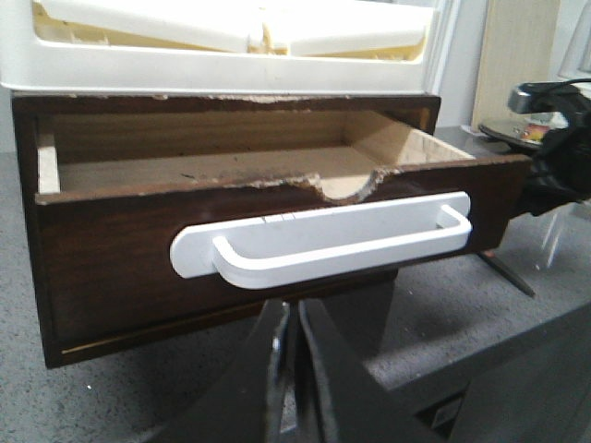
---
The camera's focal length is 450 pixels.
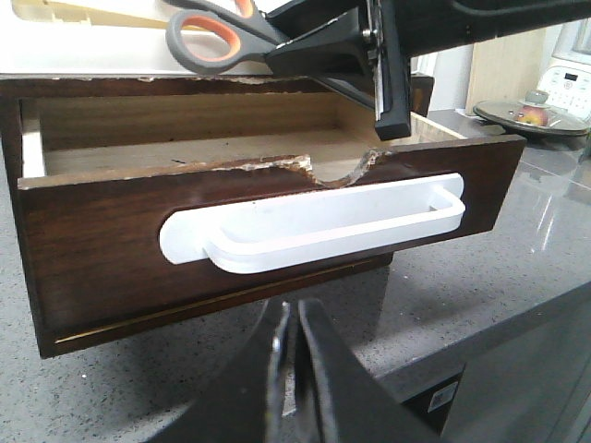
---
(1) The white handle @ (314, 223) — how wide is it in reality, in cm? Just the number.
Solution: 4
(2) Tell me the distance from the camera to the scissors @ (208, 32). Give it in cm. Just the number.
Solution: 30
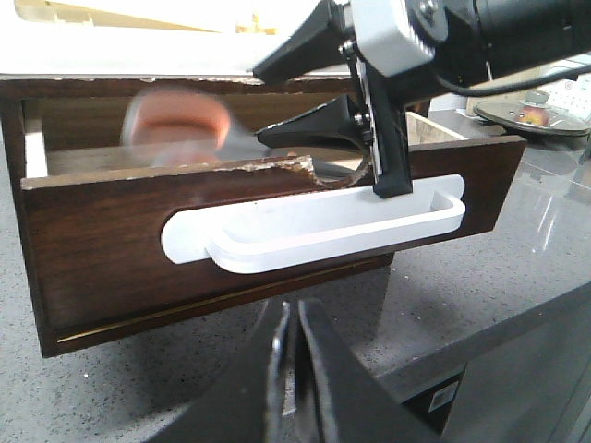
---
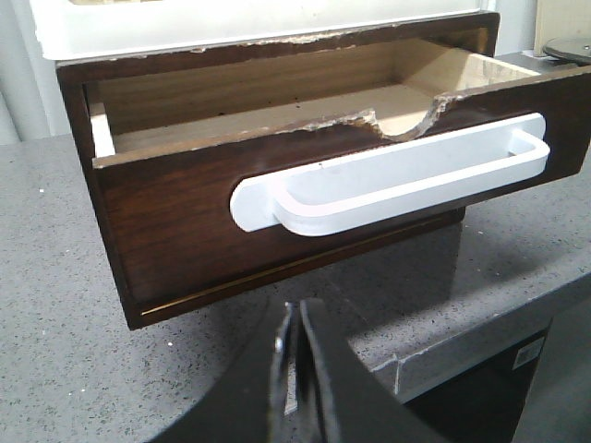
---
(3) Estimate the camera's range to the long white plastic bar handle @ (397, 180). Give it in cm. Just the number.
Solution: 25
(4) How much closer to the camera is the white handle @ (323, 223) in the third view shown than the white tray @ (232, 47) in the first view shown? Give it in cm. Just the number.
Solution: 7
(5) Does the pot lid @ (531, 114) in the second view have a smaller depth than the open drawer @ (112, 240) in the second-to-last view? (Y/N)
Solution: N
